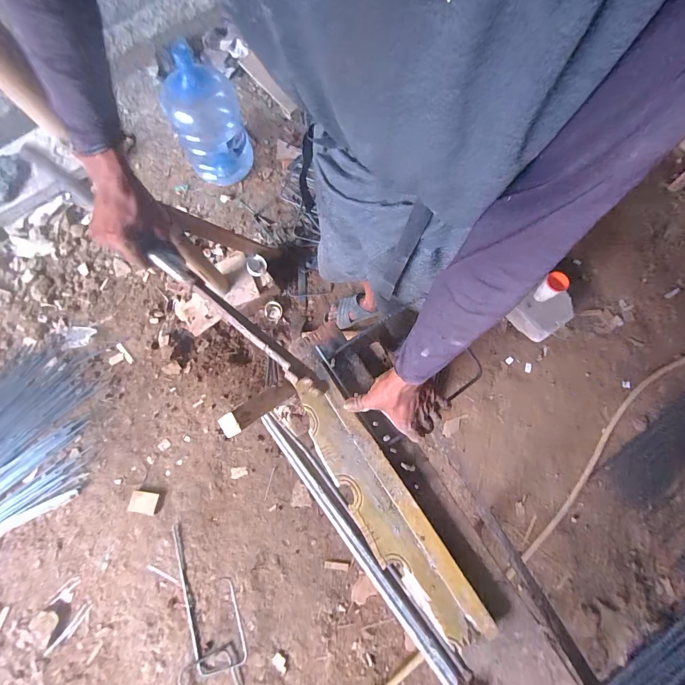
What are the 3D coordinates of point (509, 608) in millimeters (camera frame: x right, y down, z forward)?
(237, 379, 493)

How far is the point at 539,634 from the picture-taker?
1.618 feet

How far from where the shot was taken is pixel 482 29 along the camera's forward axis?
17.2 cm

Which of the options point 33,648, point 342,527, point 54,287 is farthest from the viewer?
point 54,287

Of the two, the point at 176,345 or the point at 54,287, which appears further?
the point at 54,287

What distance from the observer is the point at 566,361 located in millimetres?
1432

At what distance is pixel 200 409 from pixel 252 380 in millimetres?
225

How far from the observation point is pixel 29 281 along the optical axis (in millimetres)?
1539

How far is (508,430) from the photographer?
1.34m

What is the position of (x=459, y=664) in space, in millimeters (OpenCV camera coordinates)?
(162, 444, 479)

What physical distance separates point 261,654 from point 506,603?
1.00 metres

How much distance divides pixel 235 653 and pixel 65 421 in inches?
39.75

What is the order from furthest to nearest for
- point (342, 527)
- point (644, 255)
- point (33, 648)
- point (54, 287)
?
point (644, 255) → point (54, 287) → point (33, 648) → point (342, 527)

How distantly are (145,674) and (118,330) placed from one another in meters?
1.18

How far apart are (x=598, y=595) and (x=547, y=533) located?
0.816 ft

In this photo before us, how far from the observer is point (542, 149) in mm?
232

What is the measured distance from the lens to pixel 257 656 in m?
1.10

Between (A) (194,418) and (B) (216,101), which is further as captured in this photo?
(B) (216,101)

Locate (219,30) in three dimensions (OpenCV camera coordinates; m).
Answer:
(-0.649, -1.643, 1.829)

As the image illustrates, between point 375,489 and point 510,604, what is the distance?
251 mm

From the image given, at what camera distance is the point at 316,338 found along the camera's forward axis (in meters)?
0.60

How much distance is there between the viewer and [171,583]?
1150mm

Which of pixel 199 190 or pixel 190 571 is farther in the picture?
pixel 199 190
